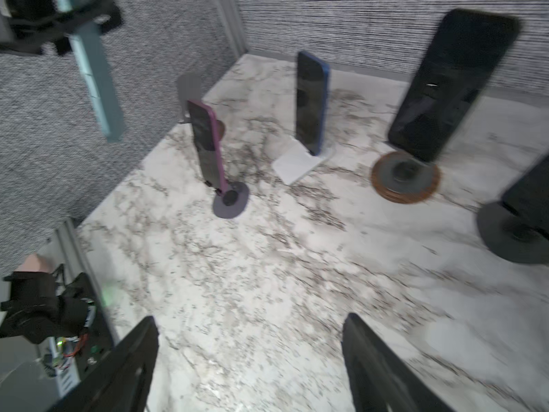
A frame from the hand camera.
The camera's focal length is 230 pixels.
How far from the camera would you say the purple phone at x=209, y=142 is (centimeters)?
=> Roughly 34.5 centimeters.
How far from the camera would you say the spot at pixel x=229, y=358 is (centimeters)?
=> Roughly 33.6 centimeters.
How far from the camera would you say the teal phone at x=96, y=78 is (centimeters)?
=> Roughly 18.6 centimeters.
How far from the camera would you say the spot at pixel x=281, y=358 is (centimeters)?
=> Roughly 32.1 centimeters.
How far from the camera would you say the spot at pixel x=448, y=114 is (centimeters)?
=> Roughly 29.2 centimeters.
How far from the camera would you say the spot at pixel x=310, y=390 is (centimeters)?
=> Roughly 30.0 centimeters.
